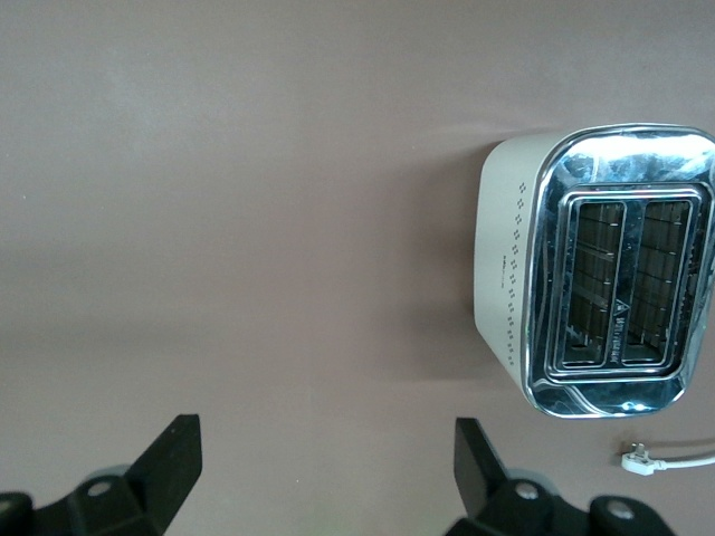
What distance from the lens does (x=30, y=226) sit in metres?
0.502

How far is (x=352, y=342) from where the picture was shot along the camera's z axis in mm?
546

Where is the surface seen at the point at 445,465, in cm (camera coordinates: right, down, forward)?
(11.7, 27.0, 59.5)

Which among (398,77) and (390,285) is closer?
(398,77)

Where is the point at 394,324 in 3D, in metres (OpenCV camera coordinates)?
(0.043, 0.068, 0.542)

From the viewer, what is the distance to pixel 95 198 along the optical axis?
496 mm

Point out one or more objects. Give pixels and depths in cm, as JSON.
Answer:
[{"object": "toaster", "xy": [603, 274], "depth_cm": 35.8}]

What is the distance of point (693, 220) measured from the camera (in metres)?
0.334

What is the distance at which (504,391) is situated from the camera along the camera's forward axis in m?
0.569

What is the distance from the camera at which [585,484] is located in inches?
23.92

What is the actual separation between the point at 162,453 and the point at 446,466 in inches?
21.69

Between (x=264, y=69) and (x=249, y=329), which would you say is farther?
(x=249, y=329)

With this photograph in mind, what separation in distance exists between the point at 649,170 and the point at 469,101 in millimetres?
215

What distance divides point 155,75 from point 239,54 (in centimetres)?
9.5

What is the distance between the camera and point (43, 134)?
47.8 cm

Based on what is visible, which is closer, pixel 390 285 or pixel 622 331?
pixel 622 331

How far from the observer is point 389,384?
56.2 centimetres

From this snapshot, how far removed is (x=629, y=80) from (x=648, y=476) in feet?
1.740
